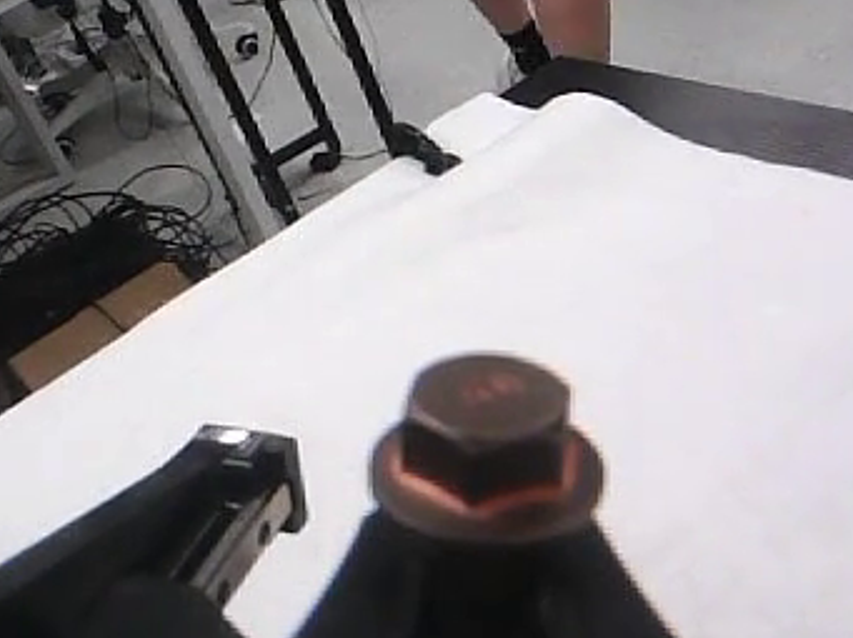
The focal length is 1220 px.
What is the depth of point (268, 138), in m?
2.633
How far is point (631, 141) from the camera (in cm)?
75.2
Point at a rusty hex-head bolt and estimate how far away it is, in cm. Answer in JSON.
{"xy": [486, 464], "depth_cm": 9.9}
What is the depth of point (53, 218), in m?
2.690
